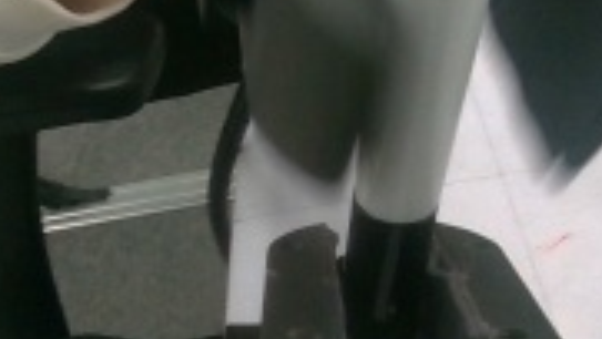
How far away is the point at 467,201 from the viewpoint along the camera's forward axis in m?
0.276

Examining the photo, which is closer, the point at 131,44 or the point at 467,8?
the point at 467,8

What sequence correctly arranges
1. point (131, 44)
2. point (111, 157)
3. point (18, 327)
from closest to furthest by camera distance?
point (131, 44)
point (18, 327)
point (111, 157)

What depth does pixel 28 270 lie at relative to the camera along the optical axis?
0.424 m

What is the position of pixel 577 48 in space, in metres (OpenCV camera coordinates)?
(0.029, -0.012, 0.076)

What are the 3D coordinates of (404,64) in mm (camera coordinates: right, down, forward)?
(10, -10, 69)

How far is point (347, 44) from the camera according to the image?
0.187ft

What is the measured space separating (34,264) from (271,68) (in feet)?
1.297

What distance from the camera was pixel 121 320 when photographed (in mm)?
1122

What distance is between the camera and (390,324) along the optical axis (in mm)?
93

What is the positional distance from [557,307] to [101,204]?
1204mm

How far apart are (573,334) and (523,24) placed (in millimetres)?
161

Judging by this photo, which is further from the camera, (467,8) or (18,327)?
(18,327)

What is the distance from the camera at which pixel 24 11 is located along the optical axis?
0.884 feet

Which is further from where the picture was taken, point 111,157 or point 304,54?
point 111,157

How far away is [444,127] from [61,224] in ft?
4.380

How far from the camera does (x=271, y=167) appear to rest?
0.317 meters

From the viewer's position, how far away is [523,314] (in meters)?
0.077

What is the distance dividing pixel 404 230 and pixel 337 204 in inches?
8.07

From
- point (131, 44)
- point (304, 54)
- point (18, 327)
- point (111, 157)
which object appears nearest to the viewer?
point (304, 54)

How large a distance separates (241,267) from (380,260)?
7.50 inches

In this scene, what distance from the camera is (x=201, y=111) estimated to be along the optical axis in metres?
1.495

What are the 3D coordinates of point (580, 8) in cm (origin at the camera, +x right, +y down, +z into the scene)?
(2.9, -1.6, 7.5)
